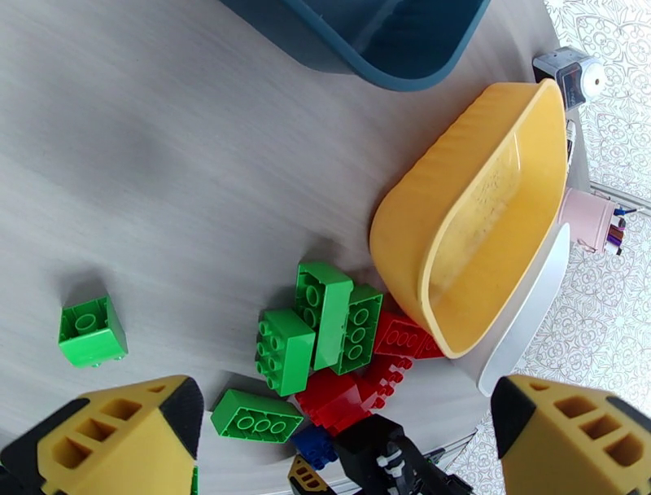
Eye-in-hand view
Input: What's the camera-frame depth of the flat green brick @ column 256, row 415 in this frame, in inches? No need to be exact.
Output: 8 in.
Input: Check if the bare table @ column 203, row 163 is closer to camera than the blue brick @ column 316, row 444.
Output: Yes.
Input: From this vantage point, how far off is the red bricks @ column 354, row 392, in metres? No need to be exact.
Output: 0.25 m.
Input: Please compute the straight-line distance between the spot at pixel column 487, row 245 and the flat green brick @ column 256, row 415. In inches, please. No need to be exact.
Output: 11 in.
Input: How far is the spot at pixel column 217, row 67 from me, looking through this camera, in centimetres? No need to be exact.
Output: 14 cm.
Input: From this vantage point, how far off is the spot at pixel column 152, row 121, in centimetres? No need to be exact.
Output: 13 cm.
